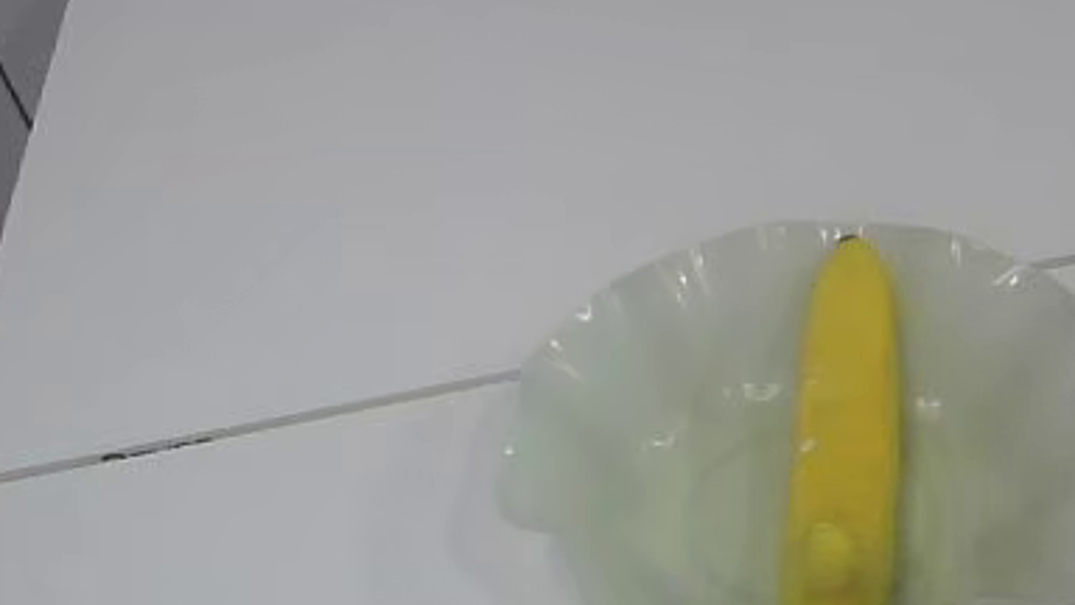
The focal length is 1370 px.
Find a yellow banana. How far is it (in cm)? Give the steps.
Location: (846, 418)
Edge pixels: (795, 443), (898, 451)
Span in the image = √((898 - 795)² + (451 - 443)²) = 103 px
Physical span ≈ 3.5 cm
Depth = focal length · physical span / span in the image = 1370 · 3.5 / 103 = 46.6 cm
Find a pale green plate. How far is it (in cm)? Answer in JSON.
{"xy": [653, 418], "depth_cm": 54.0}
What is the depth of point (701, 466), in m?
0.538
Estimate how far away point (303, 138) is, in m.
0.761
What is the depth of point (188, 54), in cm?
85.2
